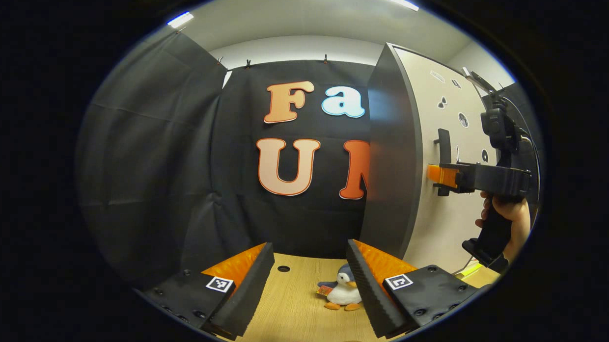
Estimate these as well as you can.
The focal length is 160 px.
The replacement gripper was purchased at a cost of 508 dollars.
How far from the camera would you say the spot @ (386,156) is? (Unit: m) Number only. 0.417
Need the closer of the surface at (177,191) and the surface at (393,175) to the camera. surface at (393,175)
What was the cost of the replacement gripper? 508 dollars
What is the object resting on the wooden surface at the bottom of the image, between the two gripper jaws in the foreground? It is a toy penguin.
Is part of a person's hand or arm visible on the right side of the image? Yes, it is.
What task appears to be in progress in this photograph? Opening or closing a door
